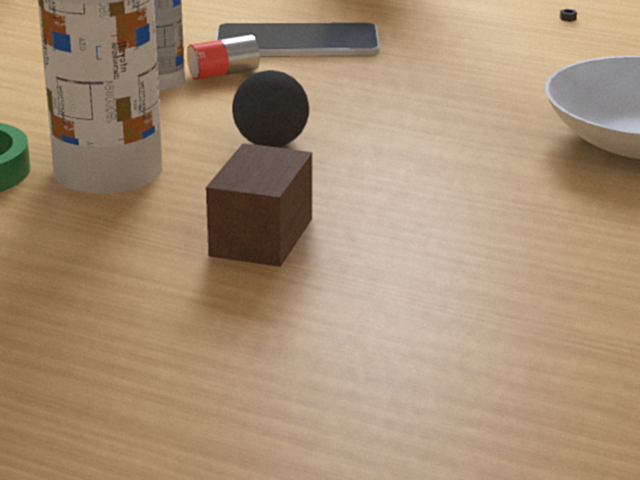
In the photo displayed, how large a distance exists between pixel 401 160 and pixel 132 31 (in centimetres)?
25.0

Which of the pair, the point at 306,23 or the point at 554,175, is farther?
the point at 306,23

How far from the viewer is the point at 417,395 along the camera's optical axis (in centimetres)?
90.4

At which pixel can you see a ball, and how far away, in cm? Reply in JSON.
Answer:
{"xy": [270, 108], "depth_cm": 119.0}

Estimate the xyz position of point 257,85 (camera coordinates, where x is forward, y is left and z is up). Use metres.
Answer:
(1.196, 0.051, 0.126)

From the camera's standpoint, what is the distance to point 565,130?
4.148 ft

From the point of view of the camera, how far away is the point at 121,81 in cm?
111.5

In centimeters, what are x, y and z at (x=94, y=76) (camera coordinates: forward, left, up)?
(110.8, 17.0, 12.3)

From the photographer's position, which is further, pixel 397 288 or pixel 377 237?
pixel 377 237

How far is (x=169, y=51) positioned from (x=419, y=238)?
0.363 meters

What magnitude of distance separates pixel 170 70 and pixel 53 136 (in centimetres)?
21.1

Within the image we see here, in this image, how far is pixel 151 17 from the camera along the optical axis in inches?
44.16

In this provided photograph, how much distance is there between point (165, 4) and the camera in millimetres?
1308

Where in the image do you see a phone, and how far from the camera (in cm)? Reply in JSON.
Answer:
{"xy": [307, 38], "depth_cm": 144.2}

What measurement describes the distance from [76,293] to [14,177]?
0.186 m

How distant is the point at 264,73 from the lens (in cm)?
120.6

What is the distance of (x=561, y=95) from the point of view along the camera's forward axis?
1262 mm

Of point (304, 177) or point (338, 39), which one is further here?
point (338, 39)

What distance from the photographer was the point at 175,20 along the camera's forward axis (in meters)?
1.322
